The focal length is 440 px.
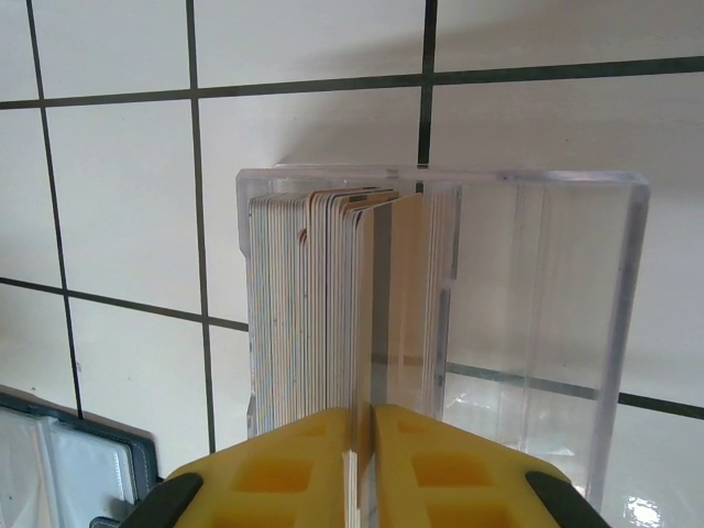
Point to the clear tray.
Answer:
(529, 320)

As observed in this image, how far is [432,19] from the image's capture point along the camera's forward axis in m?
0.140

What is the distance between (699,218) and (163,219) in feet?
0.665

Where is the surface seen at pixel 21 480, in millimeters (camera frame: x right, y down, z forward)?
(-214, 137, 279)

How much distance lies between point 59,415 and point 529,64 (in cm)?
30.5

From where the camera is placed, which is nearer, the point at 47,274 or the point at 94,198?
the point at 94,198

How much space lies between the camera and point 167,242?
0.203 metres

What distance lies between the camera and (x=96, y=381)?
0.245m

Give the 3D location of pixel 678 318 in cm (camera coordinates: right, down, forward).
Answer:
(9.8, 1.5, 12.9)

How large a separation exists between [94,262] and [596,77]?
0.236 meters

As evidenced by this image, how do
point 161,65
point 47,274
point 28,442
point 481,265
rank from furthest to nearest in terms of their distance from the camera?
point 28,442 > point 47,274 > point 161,65 > point 481,265

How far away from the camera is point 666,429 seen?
0.445 feet

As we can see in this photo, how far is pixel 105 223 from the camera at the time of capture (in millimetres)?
218

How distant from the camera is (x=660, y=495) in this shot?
5.51 inches

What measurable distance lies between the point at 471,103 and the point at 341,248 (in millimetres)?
85

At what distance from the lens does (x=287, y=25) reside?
0.159m

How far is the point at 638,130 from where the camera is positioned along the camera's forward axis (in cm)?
12.4

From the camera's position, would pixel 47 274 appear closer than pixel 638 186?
No
